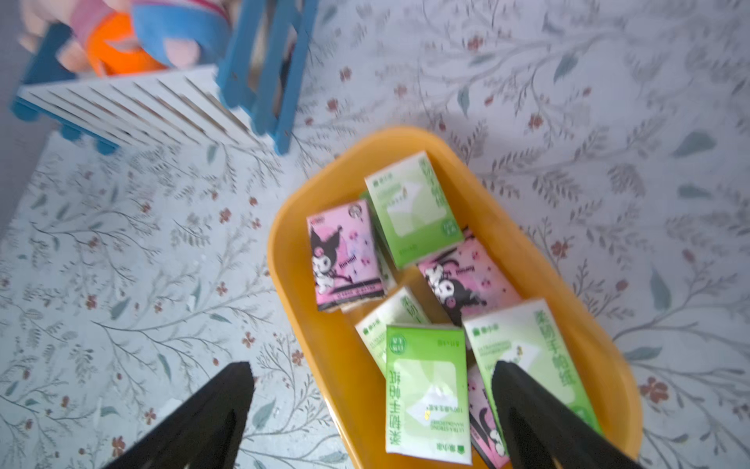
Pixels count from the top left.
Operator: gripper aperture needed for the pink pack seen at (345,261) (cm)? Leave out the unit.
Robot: 5.0
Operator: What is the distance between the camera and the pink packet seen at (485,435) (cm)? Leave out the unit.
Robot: 17.8
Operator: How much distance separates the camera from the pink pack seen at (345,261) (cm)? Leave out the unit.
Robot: 19.9
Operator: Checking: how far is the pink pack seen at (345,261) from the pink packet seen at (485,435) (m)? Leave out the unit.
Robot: 0.147
